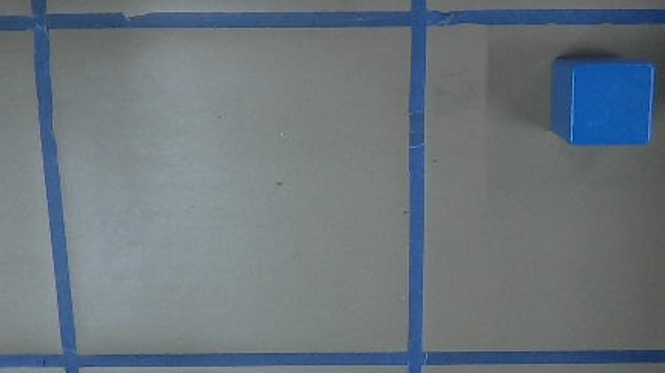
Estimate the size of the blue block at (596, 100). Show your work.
Physical size ≈ 6.1 cm
Opposite edges: (551, 100), (651, 100)
Size in the image = 651 − 551 = 100 px
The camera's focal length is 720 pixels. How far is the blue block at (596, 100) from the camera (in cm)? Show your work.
Distance from the camera = focal length × physical size ÷ size in the image = 720 × 6.1 ÷ 100 = 43.9 cm
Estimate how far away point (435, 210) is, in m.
0.490
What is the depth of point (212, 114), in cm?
47.6
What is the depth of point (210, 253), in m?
0.495
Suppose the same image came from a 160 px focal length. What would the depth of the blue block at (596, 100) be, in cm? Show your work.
Distance from the camera = focal length × physical size ÷ size in the image = 160 × 6.1 ÷ 100 = 9.8 cm
